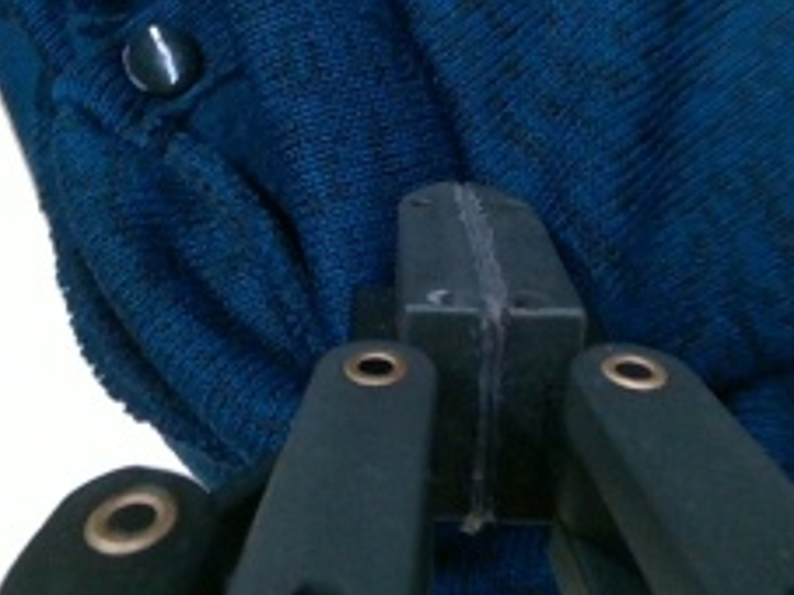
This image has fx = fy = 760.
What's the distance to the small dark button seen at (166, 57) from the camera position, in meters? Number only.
0.15
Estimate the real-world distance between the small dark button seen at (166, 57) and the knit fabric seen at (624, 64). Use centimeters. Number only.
9
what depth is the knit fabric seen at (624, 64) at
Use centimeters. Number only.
11
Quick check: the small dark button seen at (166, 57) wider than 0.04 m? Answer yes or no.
No.
